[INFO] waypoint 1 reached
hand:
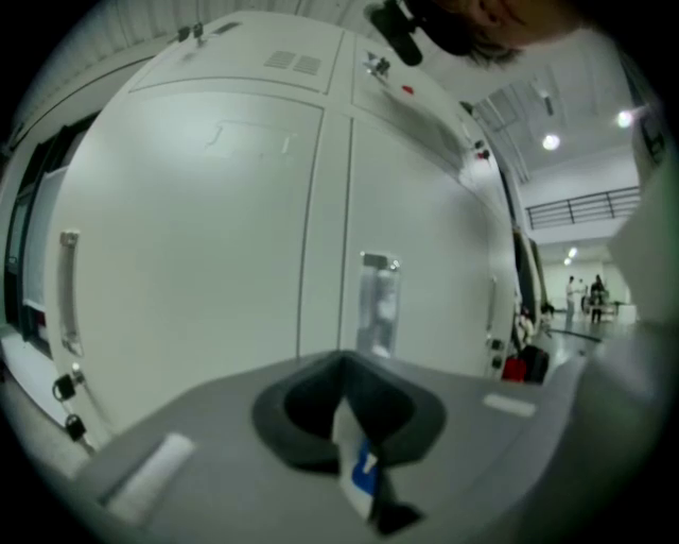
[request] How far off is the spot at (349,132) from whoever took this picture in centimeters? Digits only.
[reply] 13.0
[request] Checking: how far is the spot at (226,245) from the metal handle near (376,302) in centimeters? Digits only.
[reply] 12.2
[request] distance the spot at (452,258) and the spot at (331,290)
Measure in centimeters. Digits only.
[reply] 16.7
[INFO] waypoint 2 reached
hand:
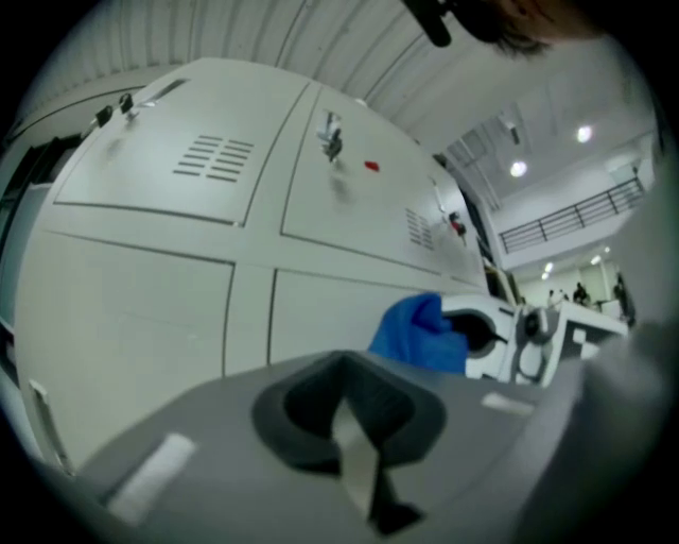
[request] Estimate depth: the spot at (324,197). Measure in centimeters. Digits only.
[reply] 16.3
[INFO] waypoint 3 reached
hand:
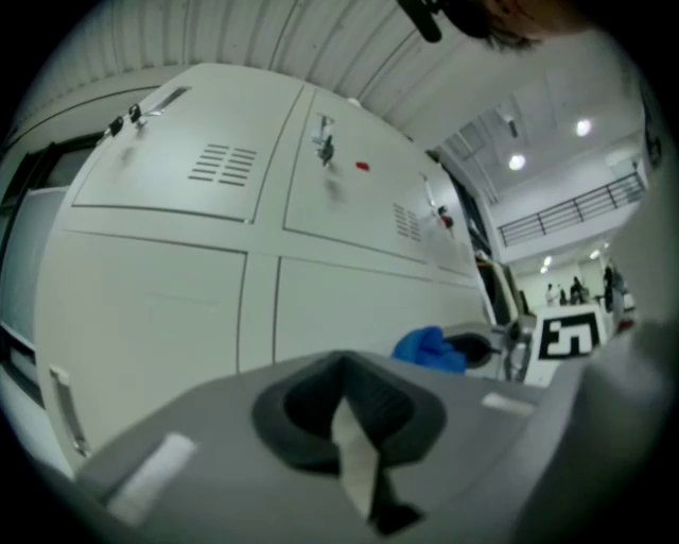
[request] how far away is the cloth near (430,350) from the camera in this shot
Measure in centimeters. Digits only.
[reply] 14.9
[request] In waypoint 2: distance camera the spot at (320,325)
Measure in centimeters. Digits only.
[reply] 12.8
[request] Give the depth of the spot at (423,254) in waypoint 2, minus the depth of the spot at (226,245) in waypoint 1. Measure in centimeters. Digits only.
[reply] 14.0
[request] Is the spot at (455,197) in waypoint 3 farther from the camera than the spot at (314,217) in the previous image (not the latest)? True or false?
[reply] True.
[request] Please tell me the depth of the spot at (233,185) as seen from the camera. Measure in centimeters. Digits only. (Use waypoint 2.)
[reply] 11.8
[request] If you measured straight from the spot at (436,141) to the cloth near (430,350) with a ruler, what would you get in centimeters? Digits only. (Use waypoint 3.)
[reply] 177.2
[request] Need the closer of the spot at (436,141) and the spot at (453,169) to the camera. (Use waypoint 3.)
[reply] spot at (436,141)
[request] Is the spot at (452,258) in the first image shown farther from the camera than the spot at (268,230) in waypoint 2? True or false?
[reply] True.
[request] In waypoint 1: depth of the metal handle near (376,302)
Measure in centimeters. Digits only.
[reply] 13.3
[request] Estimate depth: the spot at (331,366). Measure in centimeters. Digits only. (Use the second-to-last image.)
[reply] 9.0
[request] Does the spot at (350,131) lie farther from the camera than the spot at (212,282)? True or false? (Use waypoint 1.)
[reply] True.
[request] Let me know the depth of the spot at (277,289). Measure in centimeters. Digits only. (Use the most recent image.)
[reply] 14.4
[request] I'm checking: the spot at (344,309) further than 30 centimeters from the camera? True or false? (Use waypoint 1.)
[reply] False.
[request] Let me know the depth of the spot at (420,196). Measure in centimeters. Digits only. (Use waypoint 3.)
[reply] 33.1
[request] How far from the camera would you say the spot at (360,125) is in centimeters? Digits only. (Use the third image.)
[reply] 29.8
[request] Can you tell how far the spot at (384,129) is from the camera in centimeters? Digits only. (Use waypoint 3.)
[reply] 35.7
